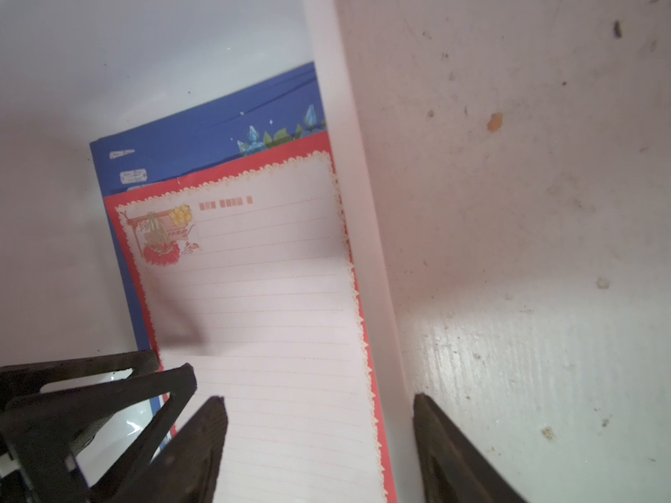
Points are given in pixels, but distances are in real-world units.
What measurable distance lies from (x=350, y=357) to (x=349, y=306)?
0.093 feet

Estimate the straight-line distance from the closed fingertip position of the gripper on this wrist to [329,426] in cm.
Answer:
9.1

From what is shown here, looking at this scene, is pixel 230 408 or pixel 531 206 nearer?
pixel 531 206

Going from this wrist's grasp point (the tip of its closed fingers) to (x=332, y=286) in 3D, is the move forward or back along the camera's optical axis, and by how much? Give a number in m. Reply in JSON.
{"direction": "forward", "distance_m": 0.062}

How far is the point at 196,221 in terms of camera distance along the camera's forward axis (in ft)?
0.569

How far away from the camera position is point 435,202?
0.137 m

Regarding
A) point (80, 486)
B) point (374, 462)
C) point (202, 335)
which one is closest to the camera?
point (80, 486)

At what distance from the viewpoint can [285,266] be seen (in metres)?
0.162

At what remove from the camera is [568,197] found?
12.3 cm

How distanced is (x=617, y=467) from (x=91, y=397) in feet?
0.804

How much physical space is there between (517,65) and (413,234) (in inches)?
3.03

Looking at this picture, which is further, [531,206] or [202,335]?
[202,335]

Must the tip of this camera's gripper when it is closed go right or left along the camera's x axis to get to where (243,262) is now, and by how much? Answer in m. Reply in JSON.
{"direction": "left", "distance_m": 0.053}

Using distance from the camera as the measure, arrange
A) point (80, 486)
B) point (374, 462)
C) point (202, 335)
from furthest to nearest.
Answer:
point (202, 335), point (374, 462), point (80, 486)

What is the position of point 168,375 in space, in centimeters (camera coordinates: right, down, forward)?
(-9.9, 6.8, 16.0)

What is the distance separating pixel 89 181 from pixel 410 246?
21.8 centimetres

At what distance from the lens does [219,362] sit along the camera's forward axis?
0.189 meters

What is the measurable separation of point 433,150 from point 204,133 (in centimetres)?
12.6

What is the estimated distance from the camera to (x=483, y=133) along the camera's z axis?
12.7 cm

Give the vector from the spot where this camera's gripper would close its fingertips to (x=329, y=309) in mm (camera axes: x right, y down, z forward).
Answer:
(1, -20, 64)

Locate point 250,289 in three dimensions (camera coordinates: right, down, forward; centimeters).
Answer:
(-5.3, 2.2, 17.1)

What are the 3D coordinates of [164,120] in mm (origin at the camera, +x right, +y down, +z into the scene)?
(-104, -74, 164)

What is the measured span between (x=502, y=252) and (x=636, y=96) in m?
0.070

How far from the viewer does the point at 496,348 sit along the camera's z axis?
0.461ft

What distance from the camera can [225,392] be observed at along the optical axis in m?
0.192

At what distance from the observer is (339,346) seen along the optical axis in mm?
162
